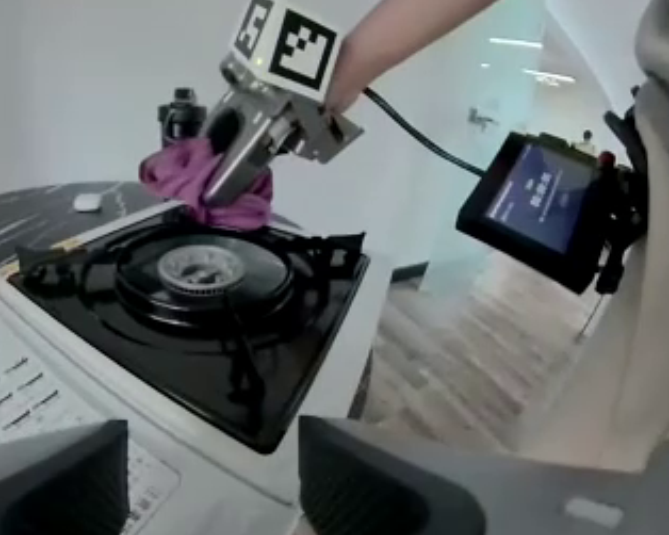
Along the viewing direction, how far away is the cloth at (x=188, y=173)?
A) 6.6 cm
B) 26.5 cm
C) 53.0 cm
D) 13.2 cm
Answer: B
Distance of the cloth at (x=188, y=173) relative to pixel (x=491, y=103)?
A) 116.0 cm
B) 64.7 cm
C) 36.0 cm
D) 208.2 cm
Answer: D
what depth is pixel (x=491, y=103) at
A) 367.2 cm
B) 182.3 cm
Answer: B
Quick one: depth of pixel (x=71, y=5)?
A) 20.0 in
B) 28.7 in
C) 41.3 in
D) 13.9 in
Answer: A
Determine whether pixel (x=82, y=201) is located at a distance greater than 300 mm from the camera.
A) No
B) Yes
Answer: B
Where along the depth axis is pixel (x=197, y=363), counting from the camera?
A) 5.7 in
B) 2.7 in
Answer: A
